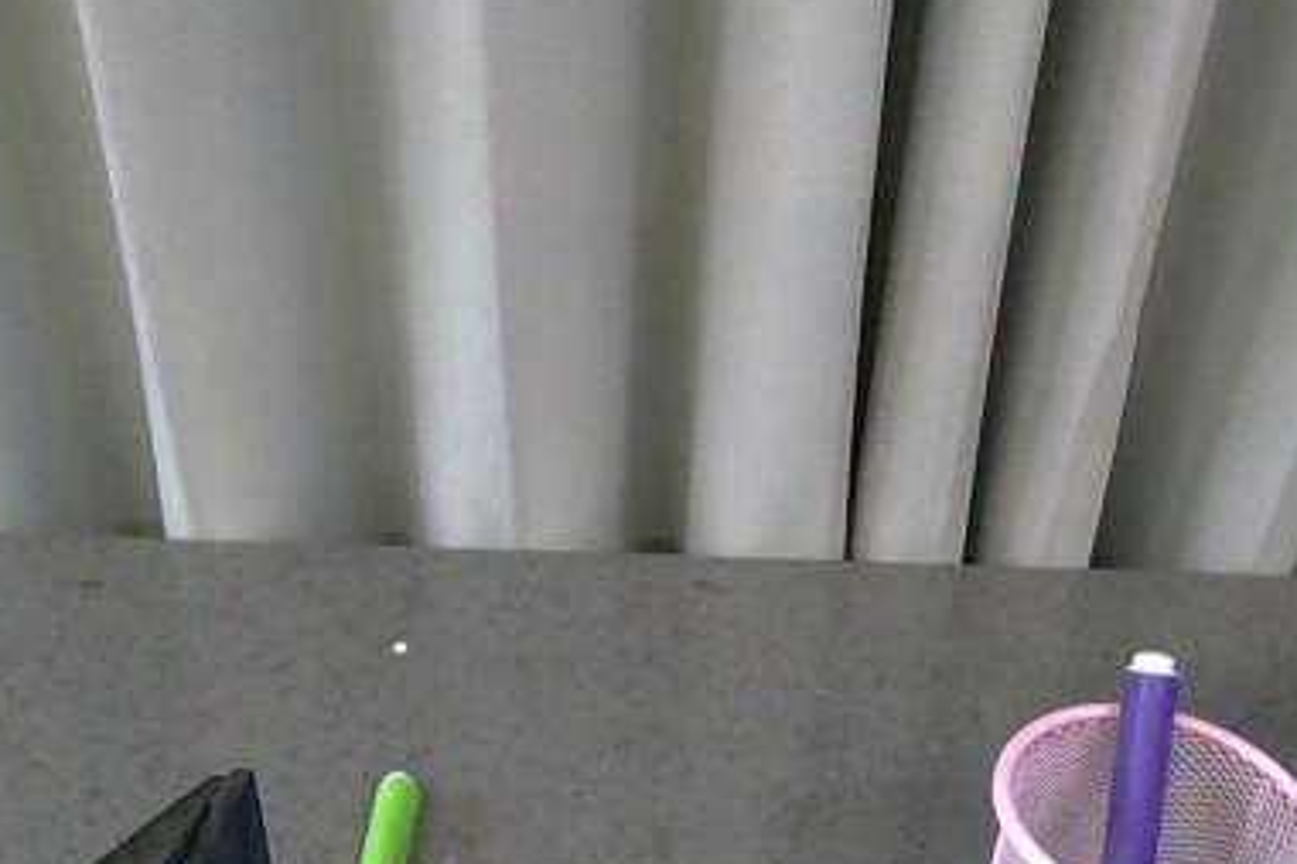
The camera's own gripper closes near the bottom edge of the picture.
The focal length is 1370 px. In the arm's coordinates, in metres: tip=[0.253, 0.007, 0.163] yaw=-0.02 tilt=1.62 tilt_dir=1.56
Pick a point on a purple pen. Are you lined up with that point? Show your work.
Purple pen: pixel (1151, 681)
Spot straight below the gripper: below the image
Gap right in the image ≈ 0.133 m
Gap up in the image ≈ 0.255 m
Image right, in the arm's axes = (cos(yaw), sin(yaw)) = (cos(-0.02), sin(-0.02)) = (1.000, -0.020)
Image up, in the arm's axes = (-sin(yaw), cos(yaw)) = (0.020, 1.000)
Move = gap right · image right + gap up · image up = 0.133 · (1.000, -0.020) + 0.255 · (0.020, 1.000) = (0.138, 0.252) m
Goal = tip + move = (0.253, 0.007) + (0.138, 0.252) = (0.391, 0.259) m
Length of the move = √(0.138² + 0.252²) = 0.287 m
Lined up (within 0.02 m)? 0.287 ≥ 0.02, so no
